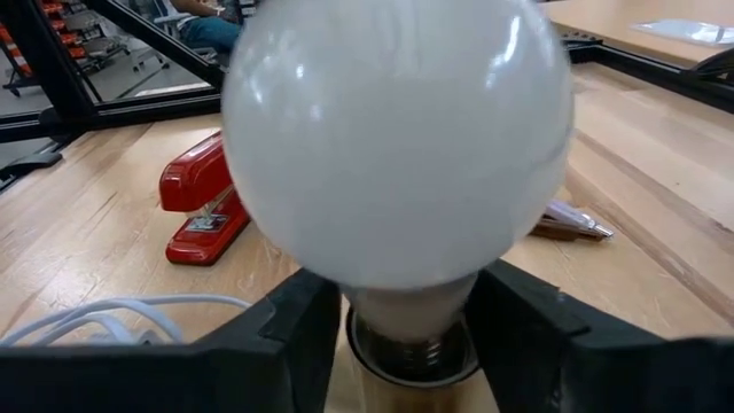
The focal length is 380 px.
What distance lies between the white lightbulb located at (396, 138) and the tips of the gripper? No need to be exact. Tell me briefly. Straight-line range from the fingertips to the white lightbulb located at (396, 138): 0.07 m.
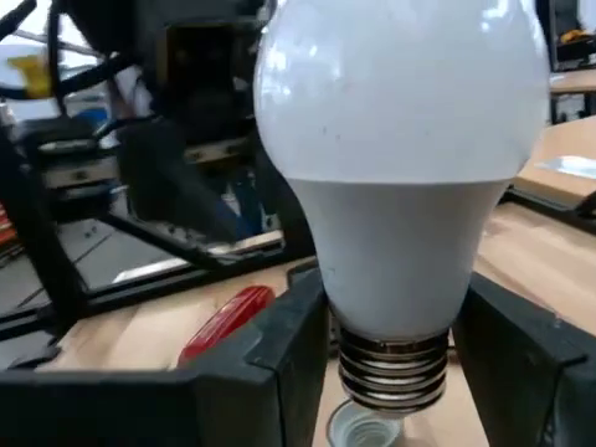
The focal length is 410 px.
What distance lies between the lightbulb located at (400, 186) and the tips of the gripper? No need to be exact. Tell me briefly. Straight-line range from the fingertips to the lightbulb located at (400, 186): 0.05 m.
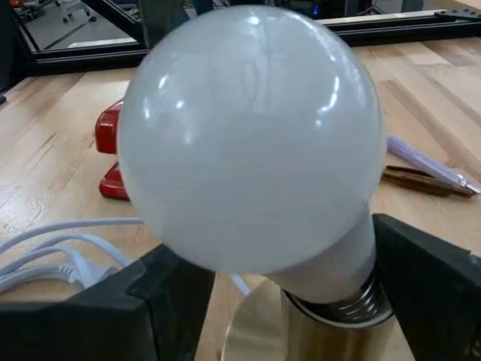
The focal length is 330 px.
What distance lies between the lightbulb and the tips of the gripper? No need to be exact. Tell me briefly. Straight-line range from the fingertips to the lightbulb: 0.06 m.
